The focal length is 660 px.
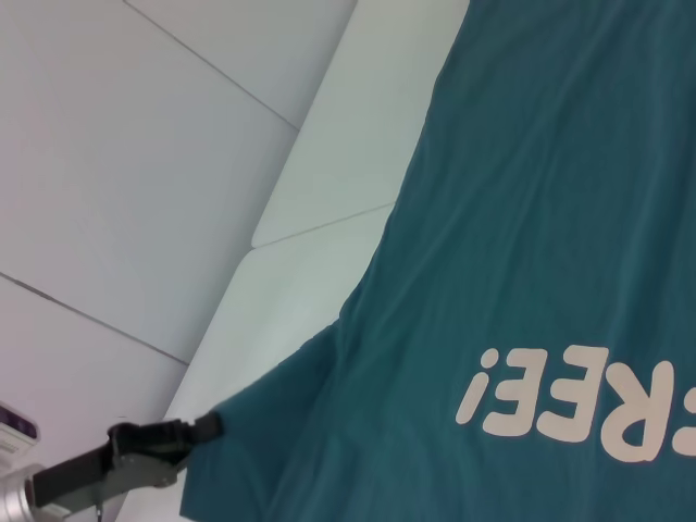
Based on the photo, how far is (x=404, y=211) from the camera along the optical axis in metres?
0.585

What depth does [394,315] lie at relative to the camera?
1.684 ft

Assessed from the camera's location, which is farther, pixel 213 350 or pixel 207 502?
pixel 213 350

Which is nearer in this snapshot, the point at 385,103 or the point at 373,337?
the point at 373,337

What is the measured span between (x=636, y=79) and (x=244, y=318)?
50.2 centimetres

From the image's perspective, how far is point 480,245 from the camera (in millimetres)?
477

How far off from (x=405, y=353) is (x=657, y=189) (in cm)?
20.1

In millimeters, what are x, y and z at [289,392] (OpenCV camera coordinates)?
(-53, 105, 539)

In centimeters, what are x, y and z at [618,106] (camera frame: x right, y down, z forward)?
(17.4, -10.4, 43.8)

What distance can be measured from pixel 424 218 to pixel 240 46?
53.1cm

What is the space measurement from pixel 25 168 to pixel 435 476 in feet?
2.070

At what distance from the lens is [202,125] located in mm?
908

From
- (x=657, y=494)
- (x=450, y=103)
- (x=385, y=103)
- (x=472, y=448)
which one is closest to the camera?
(x=657, y=494)

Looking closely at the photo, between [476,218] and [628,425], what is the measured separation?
0.710 ft

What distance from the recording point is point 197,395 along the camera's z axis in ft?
2.552

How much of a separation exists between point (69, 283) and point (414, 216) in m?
0.467

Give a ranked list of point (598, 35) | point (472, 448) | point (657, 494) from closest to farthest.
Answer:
point (657, 494), point (472, 448), point (598, 35)

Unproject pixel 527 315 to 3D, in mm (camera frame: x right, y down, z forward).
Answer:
(106, 32, 405)

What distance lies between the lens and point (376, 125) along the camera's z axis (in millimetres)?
755

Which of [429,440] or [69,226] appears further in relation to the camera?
[69,226]

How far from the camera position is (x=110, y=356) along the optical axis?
826 mm

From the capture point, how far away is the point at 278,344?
67.1 cm

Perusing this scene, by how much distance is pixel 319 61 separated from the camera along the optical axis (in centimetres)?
102.4
